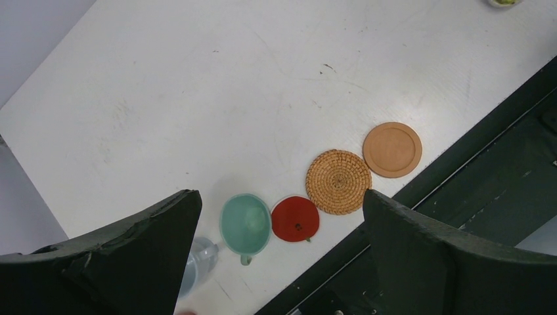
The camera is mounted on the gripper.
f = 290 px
Operator: Suppose the grey-blue cup @ [197, 262] stays put and the gripper edges right from the camera's view. Does the gap between them shrink?
Robot: no
Operator: Which way should the gripper move sideways to bump into the mint green cup @ [245, 223], left or right, from the camera's view?
Robot: left
